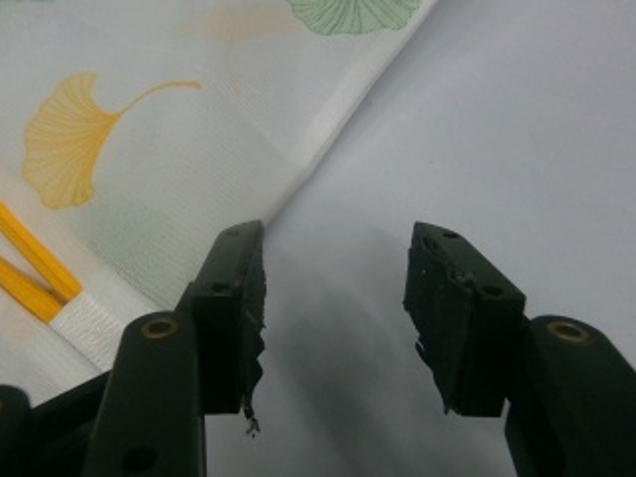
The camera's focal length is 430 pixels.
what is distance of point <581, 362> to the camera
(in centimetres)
6.3
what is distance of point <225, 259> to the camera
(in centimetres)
8.3
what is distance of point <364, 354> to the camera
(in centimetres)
12.3
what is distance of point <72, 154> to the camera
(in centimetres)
15.0
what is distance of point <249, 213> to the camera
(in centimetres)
14.2
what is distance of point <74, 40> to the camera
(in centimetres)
17.4
